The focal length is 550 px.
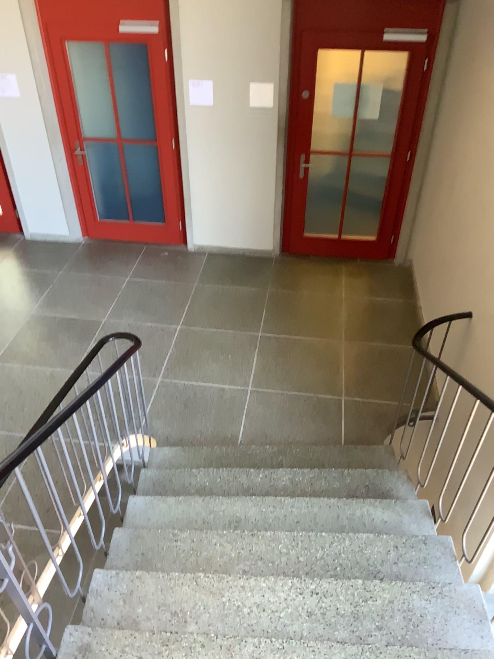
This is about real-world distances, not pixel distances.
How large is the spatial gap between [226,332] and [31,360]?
1.63 m

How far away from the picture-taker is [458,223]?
4.03m

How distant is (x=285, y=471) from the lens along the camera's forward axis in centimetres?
337

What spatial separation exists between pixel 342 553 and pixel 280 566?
1.01ft

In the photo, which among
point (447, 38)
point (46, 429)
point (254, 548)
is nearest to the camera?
point (254, 548)

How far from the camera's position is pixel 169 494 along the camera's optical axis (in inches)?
120

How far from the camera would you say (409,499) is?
120 inches

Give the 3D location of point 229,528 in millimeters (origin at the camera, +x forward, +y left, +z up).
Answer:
(2688, 83, -1008)

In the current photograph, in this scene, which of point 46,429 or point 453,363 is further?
point 453,363

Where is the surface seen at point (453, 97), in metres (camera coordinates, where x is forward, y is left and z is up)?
(4.27, -1.61, 1.75)

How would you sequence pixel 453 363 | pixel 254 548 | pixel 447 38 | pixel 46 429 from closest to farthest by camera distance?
pixel 254 548
pixel 46 429
pixel 453 363
pixel 447 38

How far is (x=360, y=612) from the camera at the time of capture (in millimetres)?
2170

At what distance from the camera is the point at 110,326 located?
4812 millimetres

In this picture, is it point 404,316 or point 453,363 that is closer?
point 453,363

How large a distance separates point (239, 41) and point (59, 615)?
4414 mm

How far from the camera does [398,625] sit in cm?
212

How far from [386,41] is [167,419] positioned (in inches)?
139

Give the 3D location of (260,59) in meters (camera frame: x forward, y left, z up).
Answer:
(4.74, -0.12, 2.28)

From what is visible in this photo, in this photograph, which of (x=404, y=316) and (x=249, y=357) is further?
(x=404, y=316)

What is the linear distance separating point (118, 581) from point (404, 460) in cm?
186

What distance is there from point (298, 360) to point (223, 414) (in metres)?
0.84

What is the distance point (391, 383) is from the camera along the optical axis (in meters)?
4.25

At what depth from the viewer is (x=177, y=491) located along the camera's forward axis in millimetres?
3082
